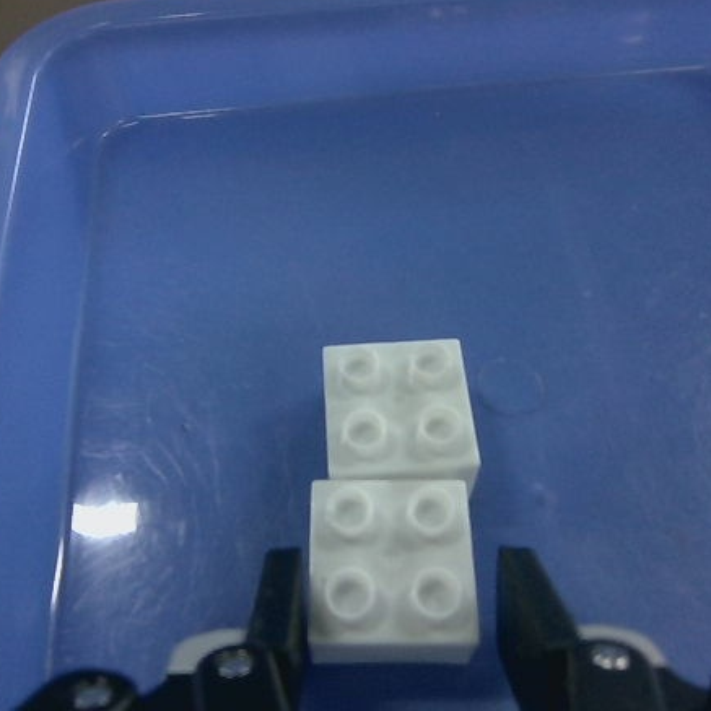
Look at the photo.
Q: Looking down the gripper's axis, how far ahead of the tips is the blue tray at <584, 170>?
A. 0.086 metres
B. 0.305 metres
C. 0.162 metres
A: A
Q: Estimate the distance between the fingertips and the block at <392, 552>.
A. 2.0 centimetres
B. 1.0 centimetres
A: A
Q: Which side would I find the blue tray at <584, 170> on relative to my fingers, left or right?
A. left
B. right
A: B
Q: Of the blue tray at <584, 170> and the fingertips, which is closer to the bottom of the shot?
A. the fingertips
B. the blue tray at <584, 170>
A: A
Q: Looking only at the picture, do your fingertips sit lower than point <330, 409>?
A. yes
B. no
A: A
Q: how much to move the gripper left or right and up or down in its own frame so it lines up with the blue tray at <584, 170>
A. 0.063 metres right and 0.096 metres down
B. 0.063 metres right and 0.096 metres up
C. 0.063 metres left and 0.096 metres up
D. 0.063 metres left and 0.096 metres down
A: B
